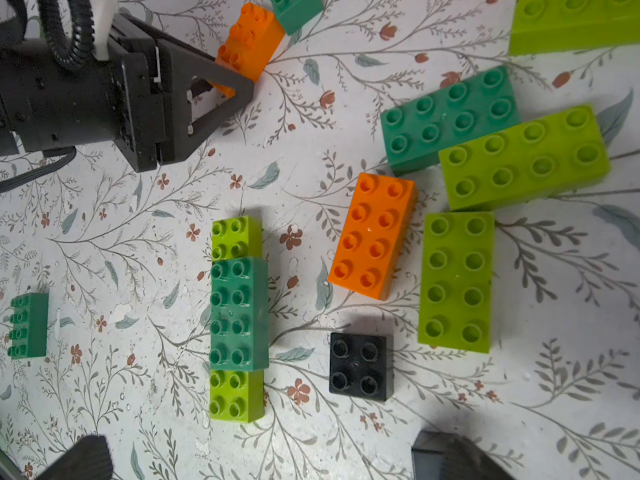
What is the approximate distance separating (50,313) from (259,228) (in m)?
0.281

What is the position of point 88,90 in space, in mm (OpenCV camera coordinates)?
(-136, -82, 192)

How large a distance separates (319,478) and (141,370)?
0.172 meters

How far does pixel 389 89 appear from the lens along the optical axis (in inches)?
9.31

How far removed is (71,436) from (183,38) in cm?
37.3

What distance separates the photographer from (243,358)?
7.86 inches

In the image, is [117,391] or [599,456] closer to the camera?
[599,456]

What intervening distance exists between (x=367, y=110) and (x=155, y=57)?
13.8 cm

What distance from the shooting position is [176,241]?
0.939 ft

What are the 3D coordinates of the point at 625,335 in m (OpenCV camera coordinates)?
(0.134, 0.040, 0.170)

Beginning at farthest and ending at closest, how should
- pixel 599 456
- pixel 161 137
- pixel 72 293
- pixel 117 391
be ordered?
pixel 72 293 > pixel 117 391 > pixel 161 137 > pixel 599 456

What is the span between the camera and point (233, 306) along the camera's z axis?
0.209m

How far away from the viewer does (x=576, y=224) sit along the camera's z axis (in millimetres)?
185

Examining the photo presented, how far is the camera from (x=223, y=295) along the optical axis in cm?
20.8

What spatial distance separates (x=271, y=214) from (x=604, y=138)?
0.607 feet

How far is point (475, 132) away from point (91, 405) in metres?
0.364

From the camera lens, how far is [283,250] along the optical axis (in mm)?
244

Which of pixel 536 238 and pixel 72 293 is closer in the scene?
pixel 536 238

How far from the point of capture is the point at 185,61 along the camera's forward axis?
0.216 m

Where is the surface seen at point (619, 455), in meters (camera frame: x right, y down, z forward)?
(0.128, 0.088, 0.163)

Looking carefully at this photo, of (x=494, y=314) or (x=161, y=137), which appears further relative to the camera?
(x=161, y=137)

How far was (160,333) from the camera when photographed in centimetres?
27.5

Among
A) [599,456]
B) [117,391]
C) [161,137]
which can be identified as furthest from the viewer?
[117,391]
